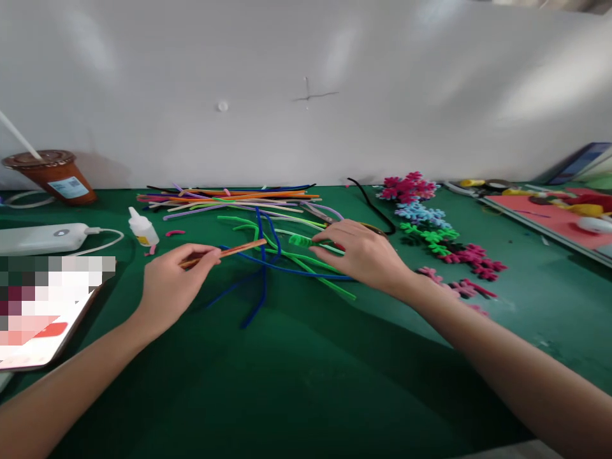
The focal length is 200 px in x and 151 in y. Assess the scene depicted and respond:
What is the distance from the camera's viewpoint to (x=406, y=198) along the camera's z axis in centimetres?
53.0

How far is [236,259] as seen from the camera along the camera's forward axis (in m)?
0.294

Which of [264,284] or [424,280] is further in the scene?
[264,284]

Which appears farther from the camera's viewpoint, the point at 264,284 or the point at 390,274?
the point at 264,284

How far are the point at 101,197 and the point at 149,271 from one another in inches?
15.30

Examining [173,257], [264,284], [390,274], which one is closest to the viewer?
[173,257]

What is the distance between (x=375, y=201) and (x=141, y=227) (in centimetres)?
51.8

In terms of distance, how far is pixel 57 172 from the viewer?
277mm

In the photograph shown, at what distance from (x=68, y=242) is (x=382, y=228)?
0.568 m

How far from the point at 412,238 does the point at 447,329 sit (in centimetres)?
24.2

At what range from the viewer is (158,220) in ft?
1.140

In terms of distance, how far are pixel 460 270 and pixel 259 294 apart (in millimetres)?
352

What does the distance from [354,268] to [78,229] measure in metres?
0.441

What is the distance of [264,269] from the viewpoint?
0.970 ft

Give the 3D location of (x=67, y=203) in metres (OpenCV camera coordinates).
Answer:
(-0.510, -0.076, 0.328)

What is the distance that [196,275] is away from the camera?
199mm

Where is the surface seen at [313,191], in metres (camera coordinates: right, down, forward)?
(0.015, -0.135, 0.548)

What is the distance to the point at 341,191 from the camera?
22.11 inches

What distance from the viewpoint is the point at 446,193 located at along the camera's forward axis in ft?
2.229

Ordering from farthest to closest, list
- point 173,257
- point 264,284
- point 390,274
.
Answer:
point 264,284 → point 390,274 → point 173,257

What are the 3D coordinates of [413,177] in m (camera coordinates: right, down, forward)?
(0.245, -0.164, 0.531)

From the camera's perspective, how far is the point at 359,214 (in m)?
0.486
